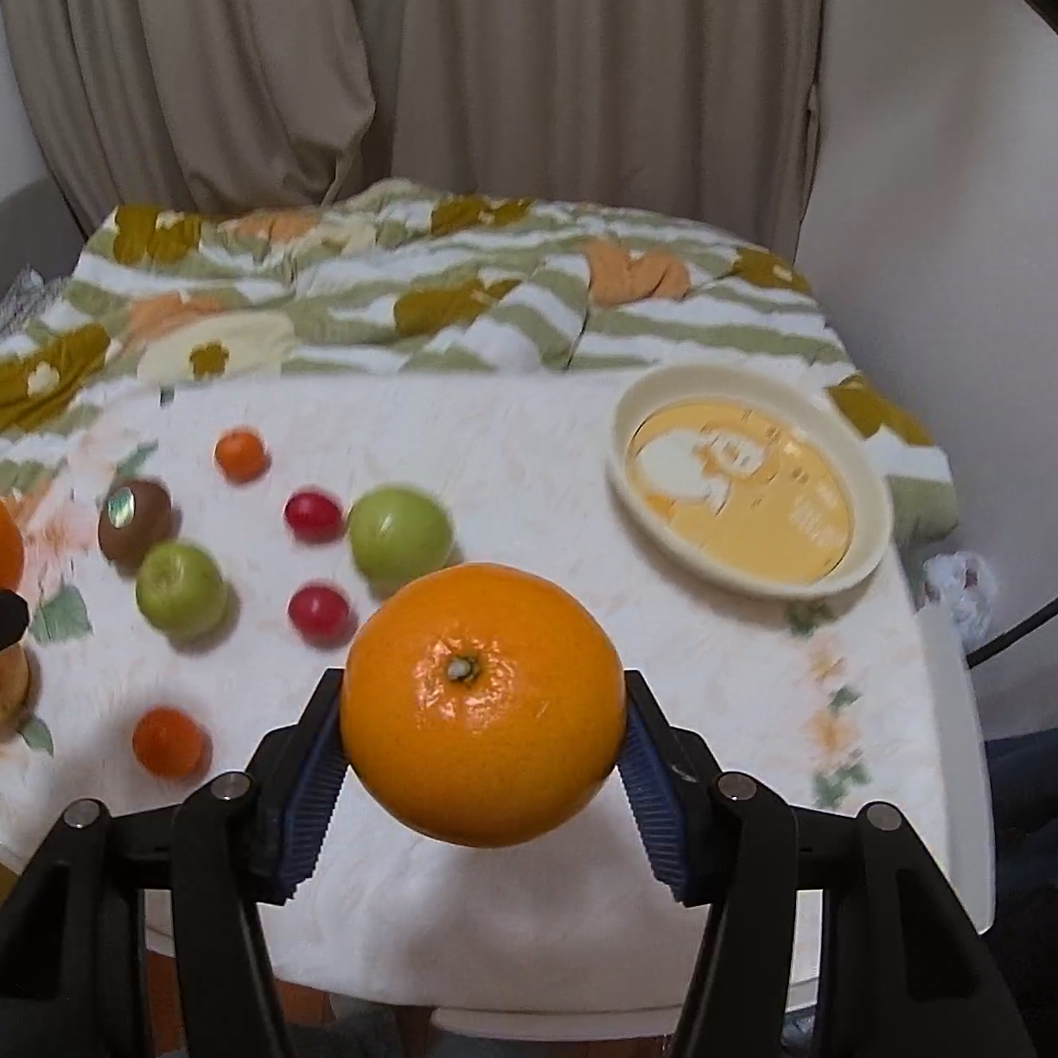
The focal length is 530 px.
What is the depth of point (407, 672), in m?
0.090
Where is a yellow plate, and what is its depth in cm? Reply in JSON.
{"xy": [748, 479], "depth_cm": 31.8}
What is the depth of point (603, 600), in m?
0.278
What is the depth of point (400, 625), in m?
0.097
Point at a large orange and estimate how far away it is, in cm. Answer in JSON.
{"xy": [480, 713], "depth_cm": 8.4}
